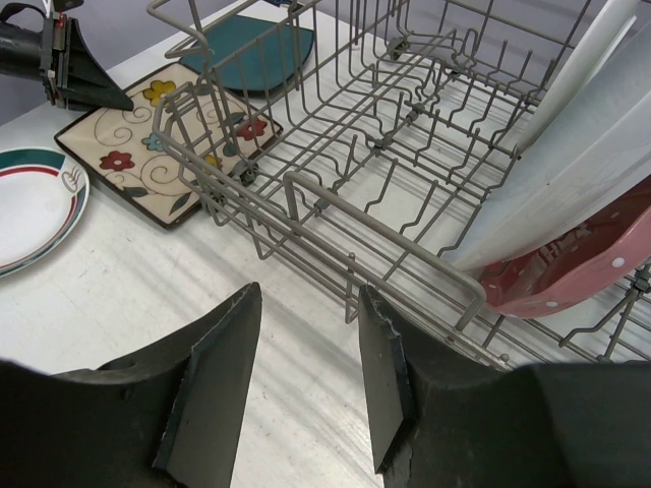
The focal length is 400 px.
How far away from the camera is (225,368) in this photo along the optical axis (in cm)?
9.4

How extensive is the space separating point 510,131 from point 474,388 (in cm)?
54.5

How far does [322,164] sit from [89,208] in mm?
296

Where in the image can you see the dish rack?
(407, 112)

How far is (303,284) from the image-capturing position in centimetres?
42.6

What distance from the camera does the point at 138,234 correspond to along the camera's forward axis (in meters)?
0.464

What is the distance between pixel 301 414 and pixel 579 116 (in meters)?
0.345

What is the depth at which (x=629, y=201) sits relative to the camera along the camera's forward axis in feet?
0.842

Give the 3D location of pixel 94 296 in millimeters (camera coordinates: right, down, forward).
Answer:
(-247, 50, 422)

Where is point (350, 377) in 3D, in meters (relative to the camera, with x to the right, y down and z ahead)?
(0.023, 0.120, 0.373)

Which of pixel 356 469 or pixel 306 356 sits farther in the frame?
pixel 306 356

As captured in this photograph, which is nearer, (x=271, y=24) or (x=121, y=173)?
(x=121, y=173)

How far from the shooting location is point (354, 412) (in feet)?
1.171

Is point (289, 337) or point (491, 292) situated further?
point (289, 337)

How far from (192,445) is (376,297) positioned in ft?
0.239

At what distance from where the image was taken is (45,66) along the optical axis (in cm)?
47.0

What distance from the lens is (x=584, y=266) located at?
0.798 feet

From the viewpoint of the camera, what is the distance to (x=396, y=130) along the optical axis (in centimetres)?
51.2
